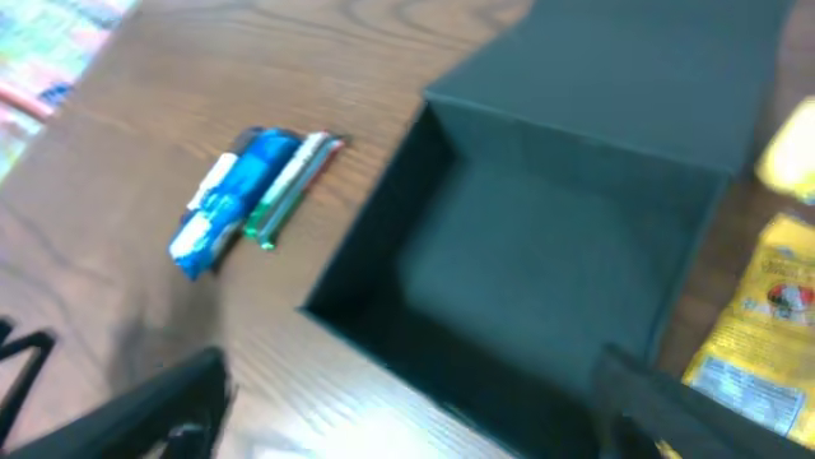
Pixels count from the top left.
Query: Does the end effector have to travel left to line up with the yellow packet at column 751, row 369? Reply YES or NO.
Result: NO.
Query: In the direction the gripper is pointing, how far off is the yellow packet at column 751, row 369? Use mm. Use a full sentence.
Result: The approach-axis offset between the TCP and the yellow packet at column 751, row 369 is 95 mm.
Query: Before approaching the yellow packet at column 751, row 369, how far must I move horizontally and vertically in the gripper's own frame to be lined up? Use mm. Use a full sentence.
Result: To center the yellow packet at column 751, row 369 on the tool axis, the gripper moves 184 mm right and 87 mm down.
